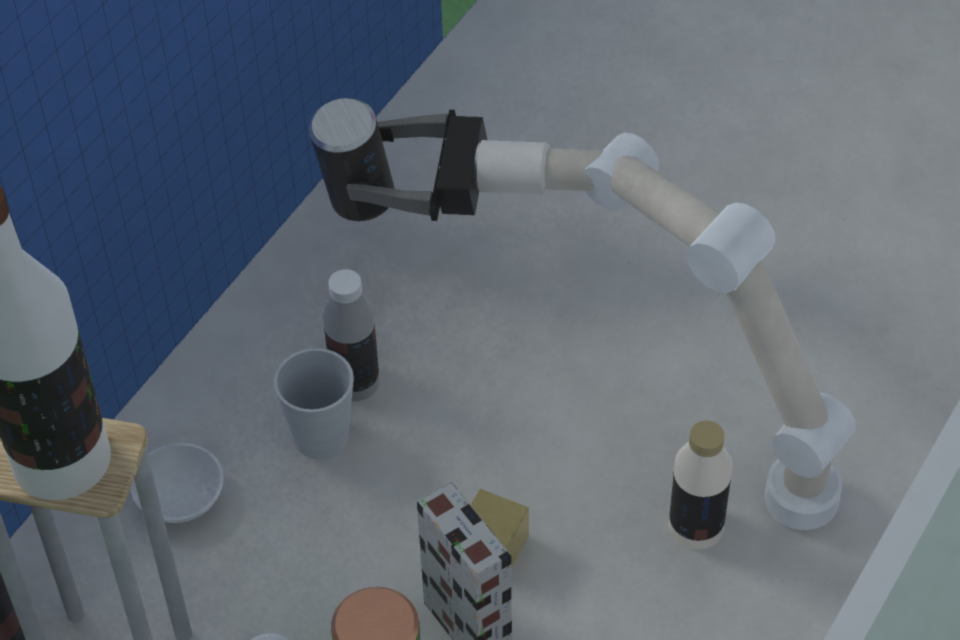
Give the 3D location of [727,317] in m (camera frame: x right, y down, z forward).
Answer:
(0.247, -0.002, 2.065)

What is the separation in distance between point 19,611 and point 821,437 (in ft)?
2.304

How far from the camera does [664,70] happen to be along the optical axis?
2.282m

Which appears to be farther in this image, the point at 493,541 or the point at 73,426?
the point at 493,541

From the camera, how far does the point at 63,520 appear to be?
6.324 ft

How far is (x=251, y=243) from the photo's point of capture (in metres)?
2.714

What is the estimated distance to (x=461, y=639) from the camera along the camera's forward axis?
181.5 centimetres

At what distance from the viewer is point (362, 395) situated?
200.3cm

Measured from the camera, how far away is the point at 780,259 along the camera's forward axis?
2111 mm

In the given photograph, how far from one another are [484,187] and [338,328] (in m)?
0.208

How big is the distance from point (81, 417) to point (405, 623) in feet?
1.193

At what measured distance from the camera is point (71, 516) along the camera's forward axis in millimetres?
1930

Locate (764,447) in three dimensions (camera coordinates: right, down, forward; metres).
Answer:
(0.270, 0.121, 1.966)

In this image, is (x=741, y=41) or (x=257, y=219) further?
(x=257, y=219)

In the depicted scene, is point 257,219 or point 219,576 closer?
point 219,576

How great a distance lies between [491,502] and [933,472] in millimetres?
664

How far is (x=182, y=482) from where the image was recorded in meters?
1.947

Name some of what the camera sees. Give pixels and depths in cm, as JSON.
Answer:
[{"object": "bowl", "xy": [184, 480], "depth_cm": 194.8}, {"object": "can", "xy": [350, 155], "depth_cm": 198.1}]
